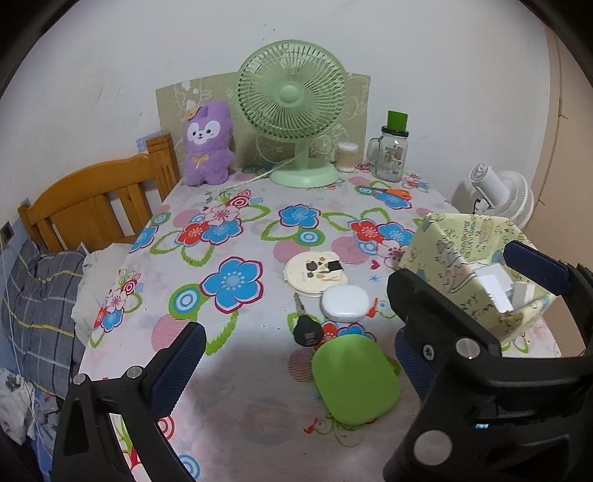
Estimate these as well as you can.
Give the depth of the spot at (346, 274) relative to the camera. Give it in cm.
29.8
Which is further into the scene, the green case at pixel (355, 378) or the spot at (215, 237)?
spot at (215, 237)
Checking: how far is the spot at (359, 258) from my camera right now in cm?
32.0
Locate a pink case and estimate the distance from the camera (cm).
No pink case in view
